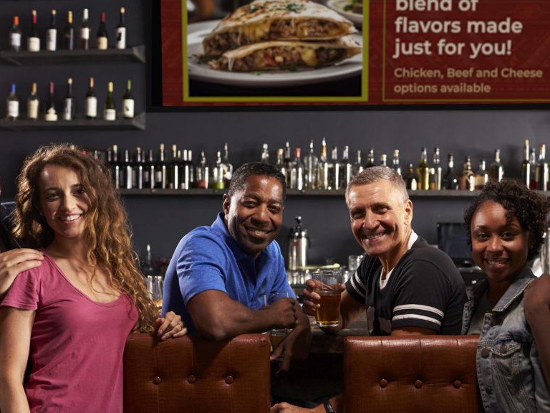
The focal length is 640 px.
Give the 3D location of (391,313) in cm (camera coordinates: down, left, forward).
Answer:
(34, -37, 199)

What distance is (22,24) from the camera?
5.16 meters

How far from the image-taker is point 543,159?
457 cm

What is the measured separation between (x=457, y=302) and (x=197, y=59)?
357cm

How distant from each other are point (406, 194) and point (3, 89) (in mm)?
4155

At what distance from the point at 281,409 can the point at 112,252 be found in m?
0.68

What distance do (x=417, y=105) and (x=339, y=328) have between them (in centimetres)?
296

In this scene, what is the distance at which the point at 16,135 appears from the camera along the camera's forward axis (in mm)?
5229

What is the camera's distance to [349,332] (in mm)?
2330

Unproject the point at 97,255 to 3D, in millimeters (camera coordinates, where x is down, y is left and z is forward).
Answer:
(145, 524, 1906)

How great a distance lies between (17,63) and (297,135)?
2.31 meters

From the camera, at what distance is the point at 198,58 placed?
4.97 m

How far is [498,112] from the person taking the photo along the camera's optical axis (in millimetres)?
4773

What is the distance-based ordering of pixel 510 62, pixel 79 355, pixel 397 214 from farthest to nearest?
pixel 510 62, pixel 397 214, pixel 79 355

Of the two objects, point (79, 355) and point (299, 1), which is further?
point (299, 1)

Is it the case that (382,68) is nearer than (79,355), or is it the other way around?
(79,355)

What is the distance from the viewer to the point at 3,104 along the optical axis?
17.2 ft

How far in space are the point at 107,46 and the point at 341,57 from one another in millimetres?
1830

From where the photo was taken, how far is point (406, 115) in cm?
486

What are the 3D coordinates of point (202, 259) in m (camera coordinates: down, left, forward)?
(0.17, 0.23, 2.04)

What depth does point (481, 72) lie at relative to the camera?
15.4ft

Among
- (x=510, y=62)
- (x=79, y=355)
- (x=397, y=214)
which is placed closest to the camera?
(x=79, y=355)

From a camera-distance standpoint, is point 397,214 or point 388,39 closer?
point 397,214
